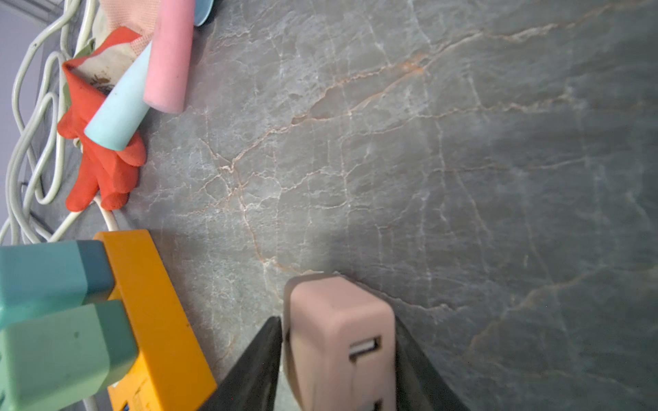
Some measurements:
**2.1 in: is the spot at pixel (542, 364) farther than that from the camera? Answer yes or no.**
Yes.

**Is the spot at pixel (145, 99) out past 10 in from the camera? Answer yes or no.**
No.

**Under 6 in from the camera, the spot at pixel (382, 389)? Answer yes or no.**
Yes.

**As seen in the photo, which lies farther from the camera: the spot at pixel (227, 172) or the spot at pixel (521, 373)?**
My answer is the spot at pixel (227, 172).

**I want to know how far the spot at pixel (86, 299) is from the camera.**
Depth: 5.7 in.

